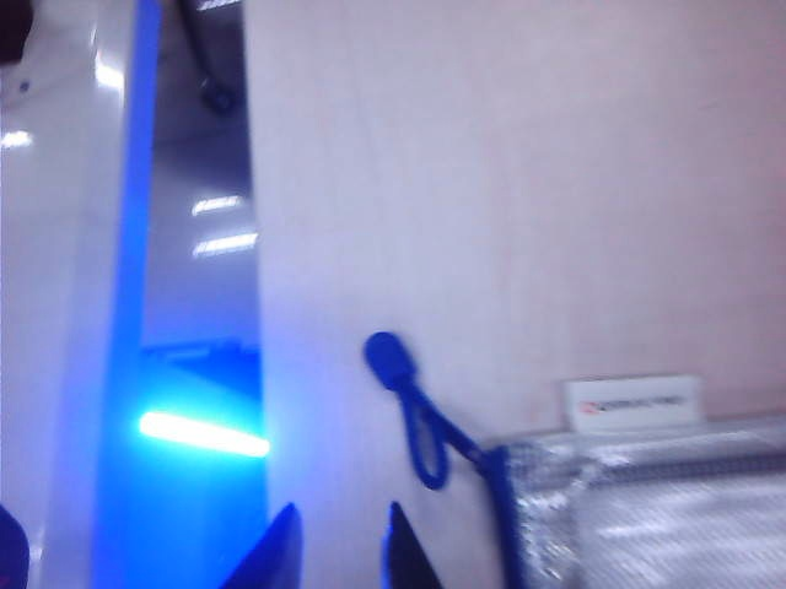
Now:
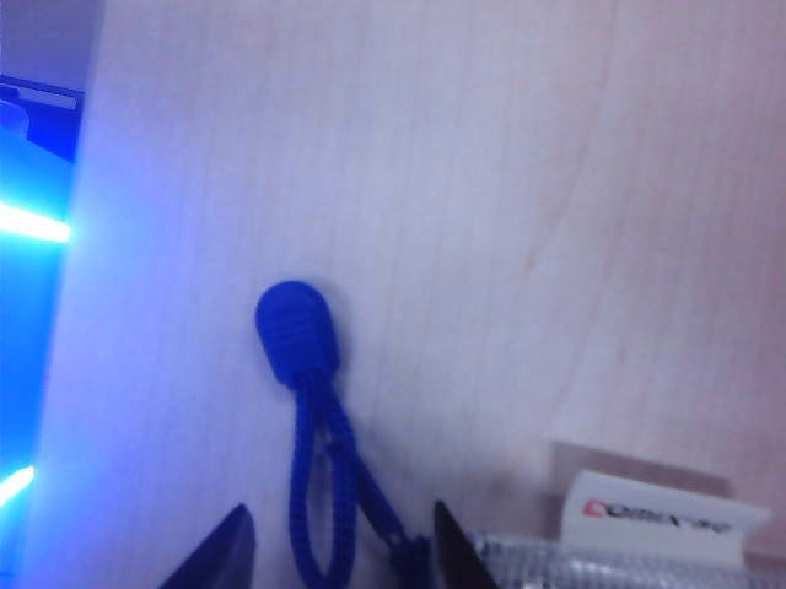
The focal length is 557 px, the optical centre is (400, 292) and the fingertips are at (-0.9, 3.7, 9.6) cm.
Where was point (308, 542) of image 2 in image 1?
[423, 465]
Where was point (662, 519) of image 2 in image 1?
[636, 404]
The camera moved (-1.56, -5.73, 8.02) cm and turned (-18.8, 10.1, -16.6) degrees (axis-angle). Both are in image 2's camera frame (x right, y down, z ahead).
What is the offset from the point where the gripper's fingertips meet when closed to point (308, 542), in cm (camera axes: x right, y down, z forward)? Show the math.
In image 1: (423, 465)
Lens distortion: small
With the camera's turn undone = (423, 465) rotated by (18.8, -10.1, 16.6) degrees = (303, 265)
Parallax in y = 265 - 542 = -277 px
Pixels from centre = 265 - 292 = -27 px
Depth = (focal length * move down - pixels from centre * move ahead) / parallax = (557 * (-5.73) - (-27) * 8.02) / (-277) = (-3191.61 - (-216.54)) / (-277) = -2975.07 / (-277) = 10.7 cm
Right of the camera = (x - centre x) * depth / focal length = (308 - 400) * 10.7 / 557 = -1.8 cm
Down from the camera = (y - centre y) * depth / focal length = (542 - 292) * 10.7 / 557 = 4.8 cm
From the fingertips = (right, down, depth) - fingertips = (-1.8, 4.8, 10.7) - (-0.9, 3.7, 9.6) = (-0.9, 1.1, 1.1) cm
Between the fingers? maybe
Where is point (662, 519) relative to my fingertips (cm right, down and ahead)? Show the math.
In image 1: (636, 404)
Lens distortion: small
With the camera's turn undone = (636, 404) rotated by (18.8, -10.1, 16.6) degrees = (511, 265)
Parallax in y = 265 - 519 = -254 px
Pixels from centre = 265 - 292 = -27 px
Depth = (focal length * move down - pixels from centre * move ahead) / parallax = (557 * (-5.73) - (-27) * 8.02) / (-254) = (-3191.61 - (-216.54)) / (-254) = -2975.07 / (-254) = 11.7 cm
Right of the camera = (x - centre x) * depth / focal length = (662 - 400) * 11.7 / 557 = 5.5 cm
Down from the camera = (y - centre y) * depth / focal length = (519 - 292) * 11.7 / 557 = 4.8 cm
From the fingertips = (right, down, depth) - fingertips = (5.5, 4.8, 11.7) - (-0.9, 3.7, 9.6) = (6.4, 1.1, 2.1) cm
Between the fingers? no
